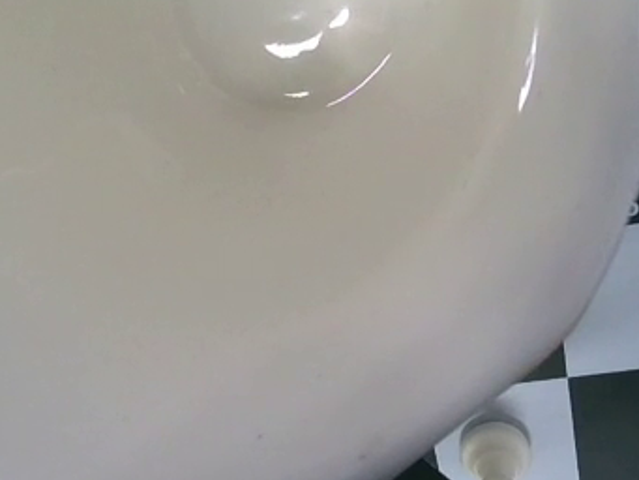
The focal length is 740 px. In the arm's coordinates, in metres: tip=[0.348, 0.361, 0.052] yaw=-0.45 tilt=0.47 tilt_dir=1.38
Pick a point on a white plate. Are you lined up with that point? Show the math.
White plate: at (203, 109)
Where the gripper would land: (326, 354)
Gap right in the image ≈ -0.022 m
Gap up in the image ≈ 0.055 m
Image right, in the arm's axes = (cos(yaw), sin(yaw)) = (cos(-0.45), sin(-0.45)) = (0.900, -0.435)
Image up, in the arm's axes = (-sin(yaw), cos(yaw)) = (0.435, 0.900)
Move = gap right × image right + gap up × image up = -0.022 × (0.900, -0.435) + 0.055 × (0.435, 0.900) = (0.004, 0.059) m
Target = tip + move = (0.348, 0.361) + (0.004, 0.059) = (0.352, 0.420) m
Length of the move = √(0.004² + 0.059²) = 0.059 m
Lined up (within 0.02 m)? 0.059 ≥ 0.02, so no
